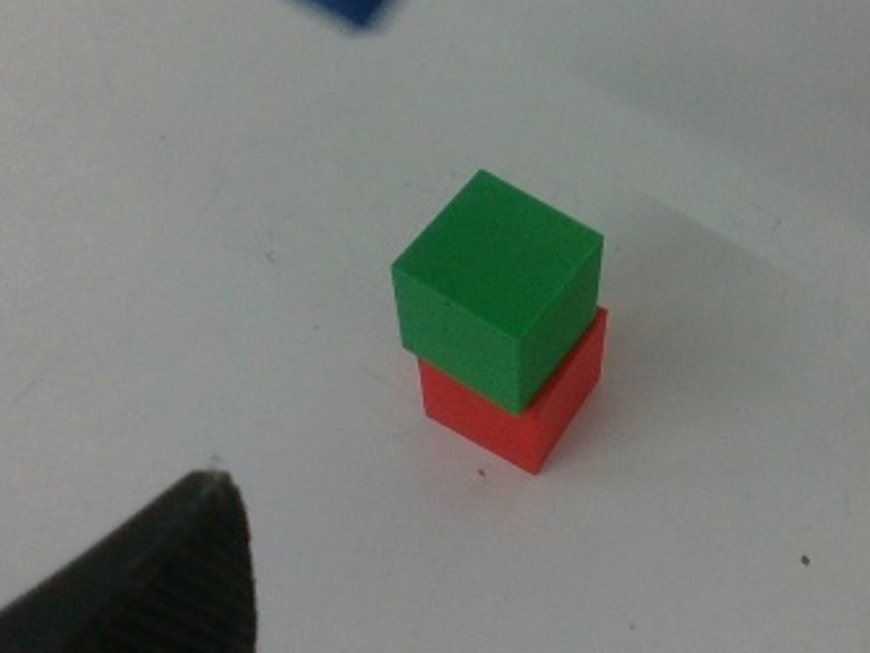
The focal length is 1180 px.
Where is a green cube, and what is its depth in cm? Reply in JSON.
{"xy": [497, 272], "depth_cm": 37.4}
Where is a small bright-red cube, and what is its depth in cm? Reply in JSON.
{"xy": [513, 434], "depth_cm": 42.9}
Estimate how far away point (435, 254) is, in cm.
37.7
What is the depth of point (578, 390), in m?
0.444
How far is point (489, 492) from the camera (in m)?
0.443
